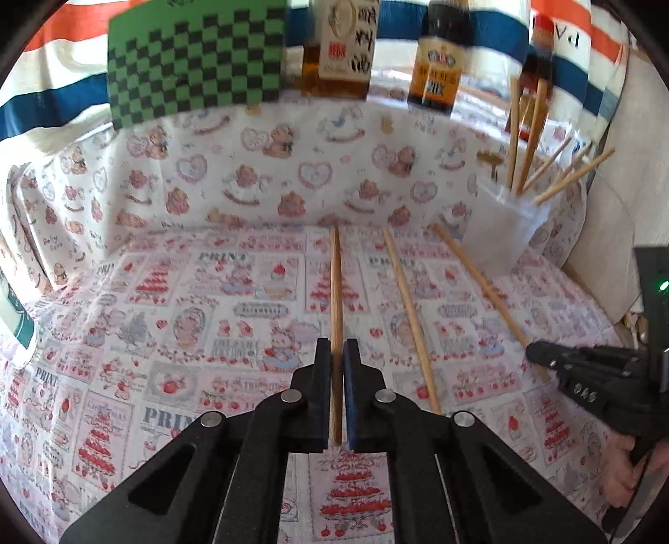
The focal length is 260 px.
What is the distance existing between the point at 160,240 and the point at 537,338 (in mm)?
433

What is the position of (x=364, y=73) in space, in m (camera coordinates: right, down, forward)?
(0.032, -0.207, 0.196)

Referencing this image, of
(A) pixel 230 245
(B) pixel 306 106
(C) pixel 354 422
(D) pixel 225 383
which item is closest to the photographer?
(C) pixel 354 422

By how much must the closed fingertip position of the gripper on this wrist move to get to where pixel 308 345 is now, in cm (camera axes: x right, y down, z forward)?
(-1.8, 1.3, 5.0)

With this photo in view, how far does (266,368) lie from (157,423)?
0.289 ft

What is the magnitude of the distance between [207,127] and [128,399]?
24.2 cm

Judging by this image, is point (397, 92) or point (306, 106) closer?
point (306, 106)

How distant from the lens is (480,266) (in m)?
0.27

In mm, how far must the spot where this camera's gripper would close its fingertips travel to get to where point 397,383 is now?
66

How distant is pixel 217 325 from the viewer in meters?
0.18

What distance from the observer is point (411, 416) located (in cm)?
6.5

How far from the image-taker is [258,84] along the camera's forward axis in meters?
0.16

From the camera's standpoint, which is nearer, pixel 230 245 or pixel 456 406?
pixel 456 406

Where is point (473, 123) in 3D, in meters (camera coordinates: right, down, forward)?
(0.185, -0.207, 0.257)

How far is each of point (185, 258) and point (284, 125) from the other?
16.6 cm

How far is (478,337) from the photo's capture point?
0.643 ft

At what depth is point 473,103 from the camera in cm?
29.9

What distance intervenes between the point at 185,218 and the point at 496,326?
348 mm

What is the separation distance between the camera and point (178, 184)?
228 mm

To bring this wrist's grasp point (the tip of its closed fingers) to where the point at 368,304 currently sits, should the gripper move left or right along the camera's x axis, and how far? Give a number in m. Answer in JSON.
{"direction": "right", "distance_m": 0.030}

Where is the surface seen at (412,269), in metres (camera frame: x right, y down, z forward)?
(0.082, -0.010, 0.255)

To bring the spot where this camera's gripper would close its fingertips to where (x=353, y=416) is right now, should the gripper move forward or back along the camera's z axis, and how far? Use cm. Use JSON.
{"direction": "back", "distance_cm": 6.1}

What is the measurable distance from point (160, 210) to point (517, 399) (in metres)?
0.40

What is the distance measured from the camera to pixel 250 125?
0.20 m

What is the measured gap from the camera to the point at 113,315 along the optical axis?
0.17 m

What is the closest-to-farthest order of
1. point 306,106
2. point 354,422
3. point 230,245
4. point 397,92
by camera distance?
point 354,422 → point 306,106 → point 230,245 → point 397,92
